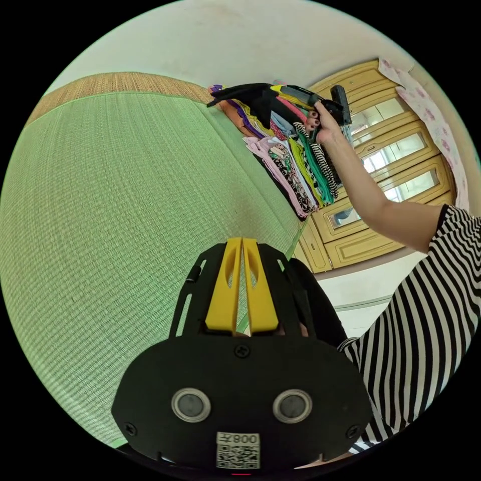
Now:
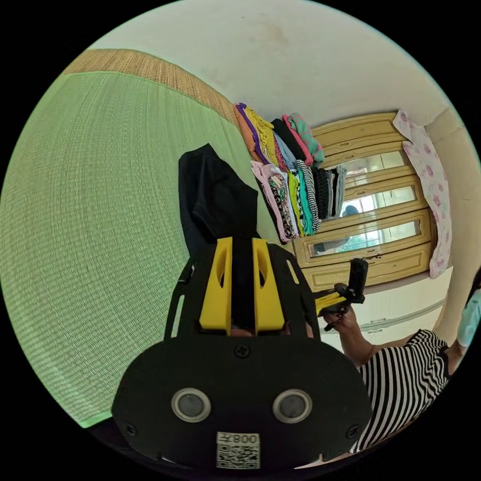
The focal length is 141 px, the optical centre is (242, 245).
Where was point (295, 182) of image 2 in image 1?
[299, 147]
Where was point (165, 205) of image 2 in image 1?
[143, 207]
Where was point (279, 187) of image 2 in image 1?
[283, 157]
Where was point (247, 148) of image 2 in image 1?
[235, 126]
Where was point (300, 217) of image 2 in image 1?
[315, 186]
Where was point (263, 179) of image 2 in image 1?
[262, 154]
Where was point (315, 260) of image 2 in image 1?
[339, 231]
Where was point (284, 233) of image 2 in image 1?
[301, 208]
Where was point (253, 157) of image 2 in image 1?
[244, 134]
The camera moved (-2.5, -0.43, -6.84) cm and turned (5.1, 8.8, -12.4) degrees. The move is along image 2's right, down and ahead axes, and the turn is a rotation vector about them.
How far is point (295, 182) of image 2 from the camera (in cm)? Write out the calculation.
In image 1: (299, 147)
Lens distortion: too large to triangulate
Depth by eye ≈ 62.5 cm
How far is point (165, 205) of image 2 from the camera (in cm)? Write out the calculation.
In image 1: (143, 207)
Lens distortion: too large to triangulate
Depth by eye ≈ 23.8 cm
